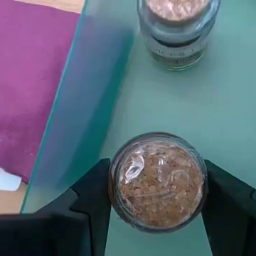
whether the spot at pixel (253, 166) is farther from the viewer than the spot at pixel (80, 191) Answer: yes
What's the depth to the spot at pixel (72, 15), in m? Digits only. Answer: 0.155
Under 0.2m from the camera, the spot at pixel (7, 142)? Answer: yes
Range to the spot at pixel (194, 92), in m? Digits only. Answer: 0.151
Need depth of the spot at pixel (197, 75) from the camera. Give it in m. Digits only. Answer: 0.151
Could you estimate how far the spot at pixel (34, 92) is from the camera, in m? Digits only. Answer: 0.124
